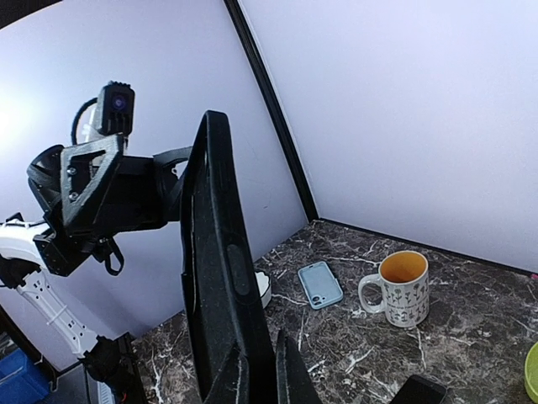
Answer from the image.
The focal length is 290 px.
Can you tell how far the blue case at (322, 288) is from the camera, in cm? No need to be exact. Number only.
64

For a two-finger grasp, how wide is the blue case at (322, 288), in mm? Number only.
76

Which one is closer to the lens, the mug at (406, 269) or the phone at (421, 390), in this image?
phone

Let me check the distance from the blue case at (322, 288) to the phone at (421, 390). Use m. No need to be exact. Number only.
0.35

